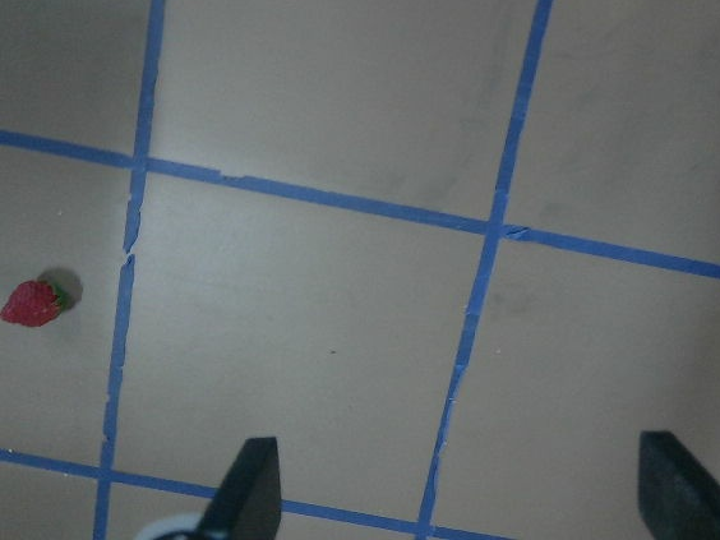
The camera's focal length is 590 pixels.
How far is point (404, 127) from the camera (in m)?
0.392
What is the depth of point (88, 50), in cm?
38.3
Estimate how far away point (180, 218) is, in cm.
40.5
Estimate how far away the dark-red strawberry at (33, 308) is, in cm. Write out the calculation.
Physical size: about 3.0 cm
Opposite edges: (33, 281), (33, 326)
Size in the image = 326 - 281 = 45 px
Depth = focal length * physical size / size in the image = 590 * 3.0 / 45 = 39.3 cm
